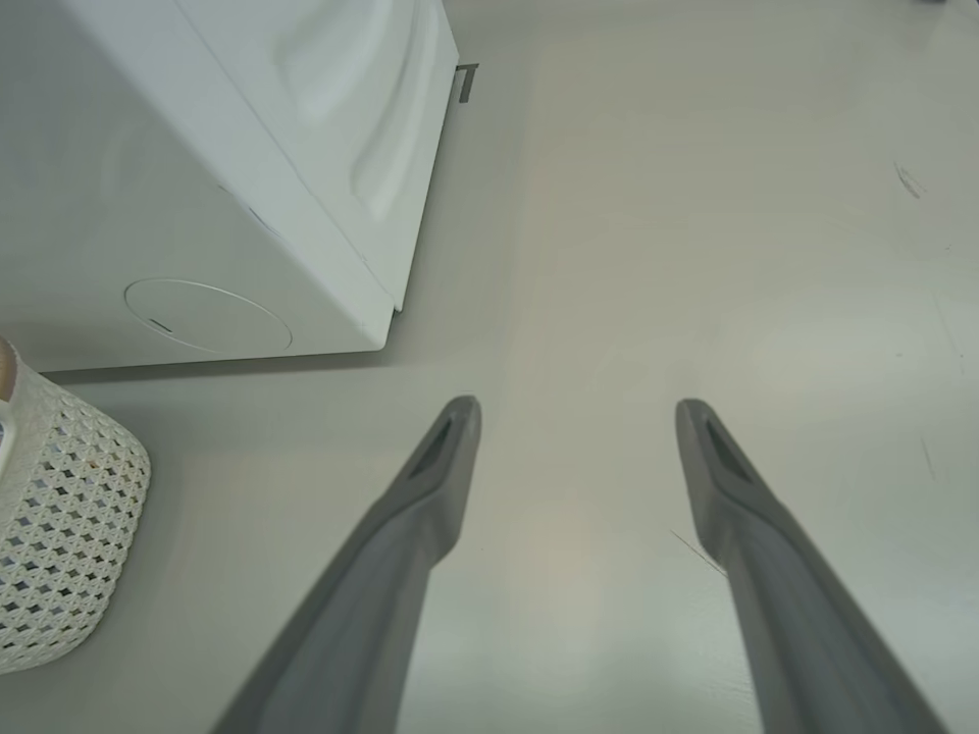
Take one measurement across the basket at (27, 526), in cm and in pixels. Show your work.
True size ≈ 20.5 cm
Opposite edges: (27, 368), (27, 668)
Size in the image = 668 - 368 = 300 px
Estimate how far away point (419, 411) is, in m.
0.422
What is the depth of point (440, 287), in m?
0.485
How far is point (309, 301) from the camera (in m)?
0.356
